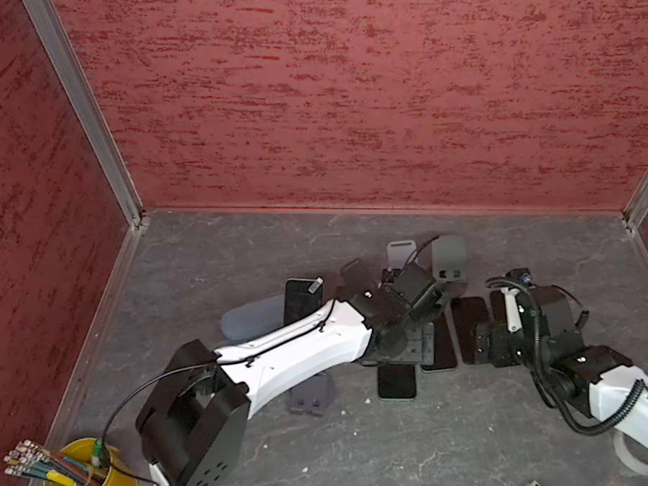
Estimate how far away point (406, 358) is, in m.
0.789
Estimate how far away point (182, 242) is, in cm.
118.3
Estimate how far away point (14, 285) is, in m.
0.842
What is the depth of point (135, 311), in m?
1.064
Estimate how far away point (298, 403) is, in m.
0.907
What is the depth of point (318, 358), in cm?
56.7
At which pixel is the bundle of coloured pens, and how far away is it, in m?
(26, 458), 0.697 m
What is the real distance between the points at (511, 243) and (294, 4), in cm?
67.0
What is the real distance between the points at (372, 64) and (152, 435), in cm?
73.9
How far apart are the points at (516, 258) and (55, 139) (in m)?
0.947
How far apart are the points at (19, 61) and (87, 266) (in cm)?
40.5
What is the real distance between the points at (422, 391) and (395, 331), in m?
0.343
